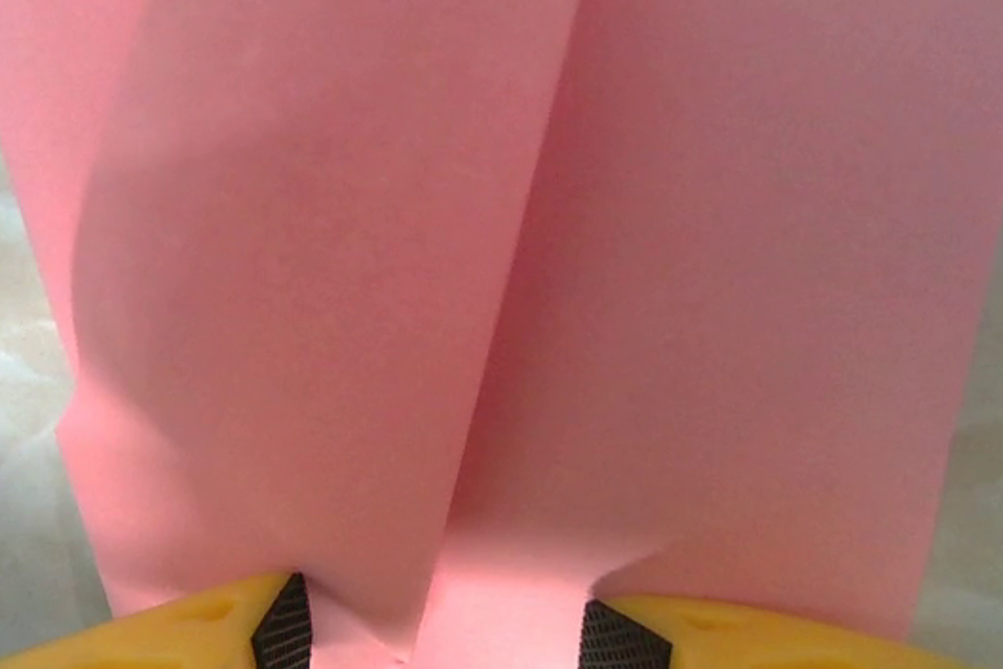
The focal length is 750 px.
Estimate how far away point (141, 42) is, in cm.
7.8
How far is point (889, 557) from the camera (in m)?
0.07
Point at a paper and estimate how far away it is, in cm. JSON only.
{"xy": [720, 373], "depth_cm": 7.2}
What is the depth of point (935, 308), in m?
0.06
